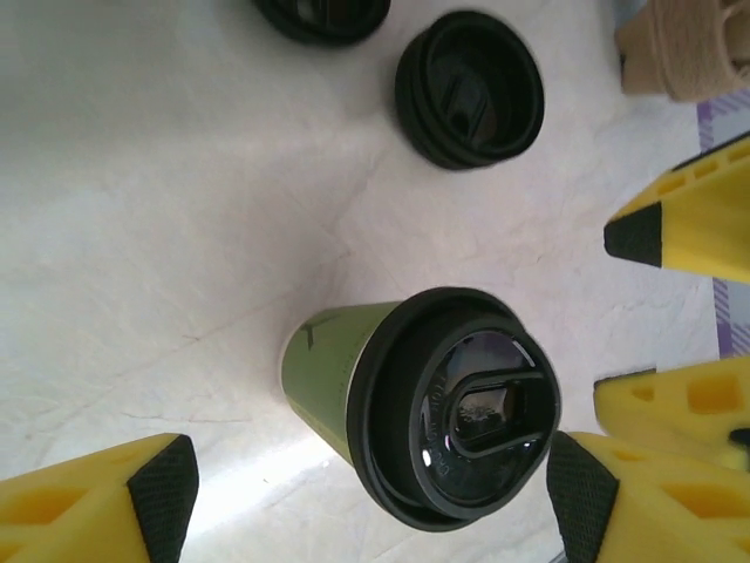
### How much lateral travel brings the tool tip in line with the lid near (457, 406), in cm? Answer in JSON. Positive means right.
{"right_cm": 2.9}

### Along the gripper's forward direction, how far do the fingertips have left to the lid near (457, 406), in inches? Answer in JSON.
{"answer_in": 2.0}

